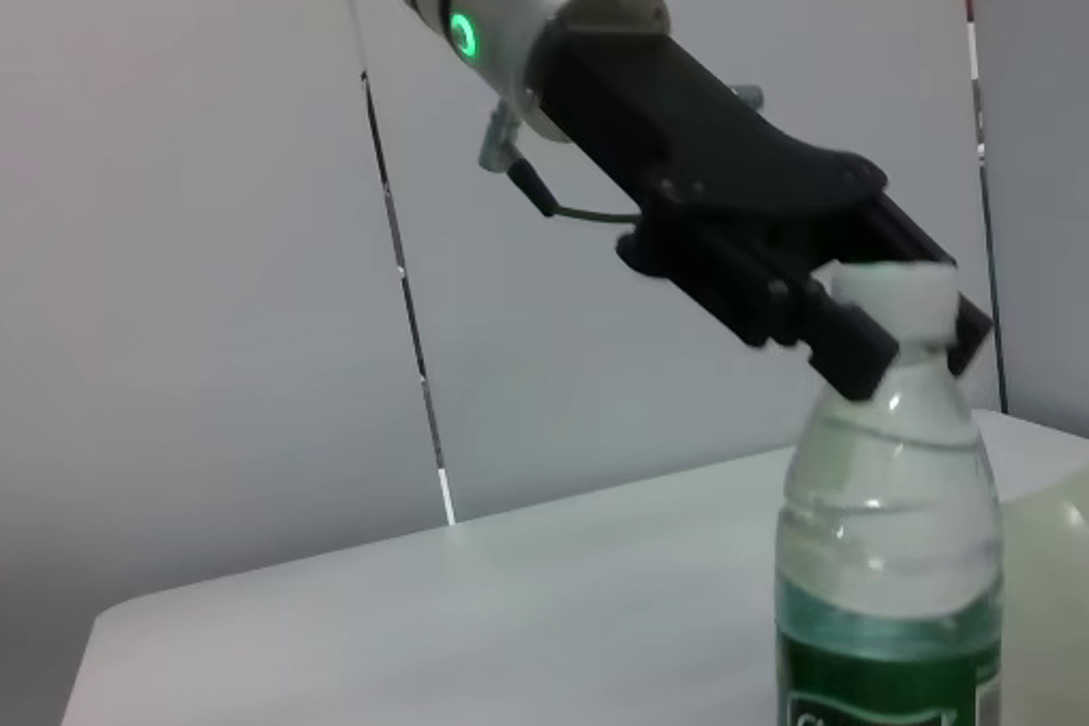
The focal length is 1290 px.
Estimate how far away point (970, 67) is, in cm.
88.8
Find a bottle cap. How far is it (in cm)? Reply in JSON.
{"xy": [910, 300], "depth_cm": 32.0}
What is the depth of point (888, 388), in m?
0.32
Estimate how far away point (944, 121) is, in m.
0.89
